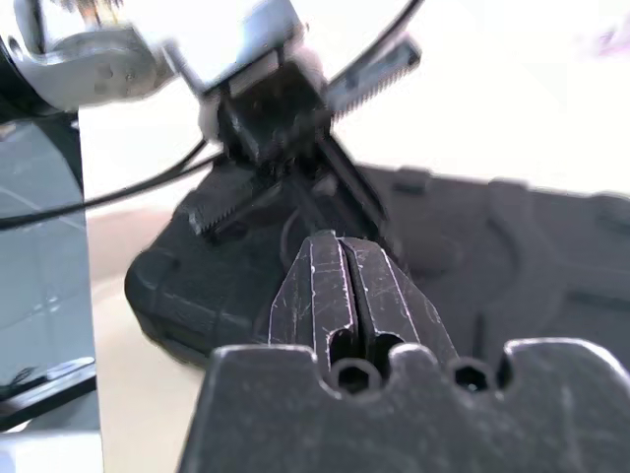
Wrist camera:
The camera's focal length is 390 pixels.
**Going by depth from the camera, is pixel <523, 311> the nearer one relative to pixel <123, 349>?
a) Yes b) No**
a)

**Depth to pixel <94, 234>, please.
a) 16.6 cm b) 29.8 cm**
b)

**Report the depth value at pixel <482, 246>.
a) 75.4 cm b) 18.4 cm c) 37.2 cm**
b)

**how far behind pixel <465, 224>, depth-wise, is pixel <115, 266>?
a) 8.0 cm b) 11.9 cm**
a)

